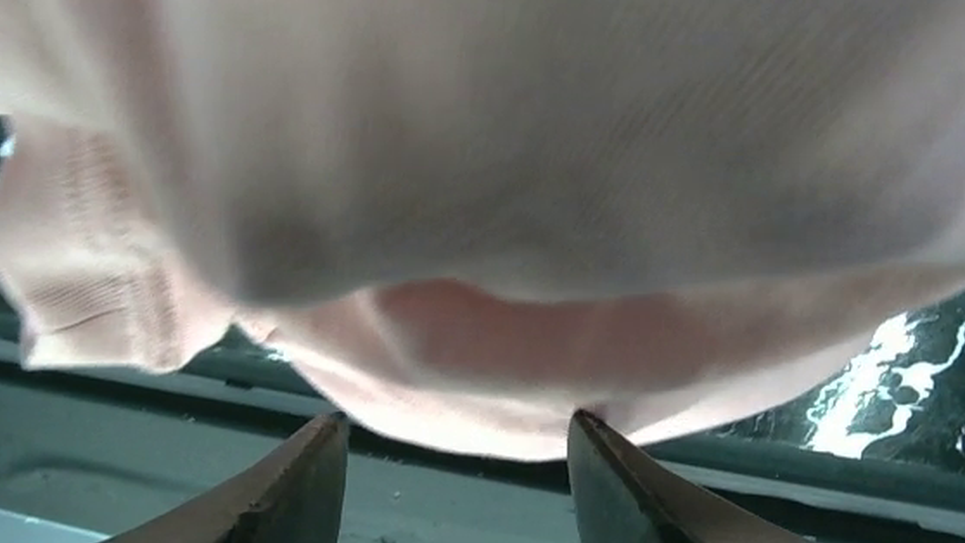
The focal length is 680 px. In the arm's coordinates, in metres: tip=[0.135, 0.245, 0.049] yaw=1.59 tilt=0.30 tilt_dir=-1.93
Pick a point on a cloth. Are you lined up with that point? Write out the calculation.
Cloth: pixel (516, 172)
Going straight down, the gripper lands at: (459, 419)
Gap right in the picture ≈ 0.011 m
Gap up in the picture ≈ 0.069 m
Picture right, in the arm's axes = (cos(yaw), sin(yaw)) = (cos(1.59), sin(1.59)) = (-0.019, 1.000)
Picture up, in the arm's axes = (-sin(yaw), cos(yaw)) = (-1.000, -0.019)
Move = gap right × picture right + gap up × picture up = 0.011 × (-0.019, 1.000) + 0.069 × (-1.000, -0.019) = (-0.069, 0.010) m
New position = tip + move = (0.135, 0.245) + (-0.069, 0.010) = (0.066, 0.255) m
Length of the move = √((-0.069)² + 0.010²) = 0.070 m
Lined up (within 0.02 m)? 0.070 ≥ 0.02, so no
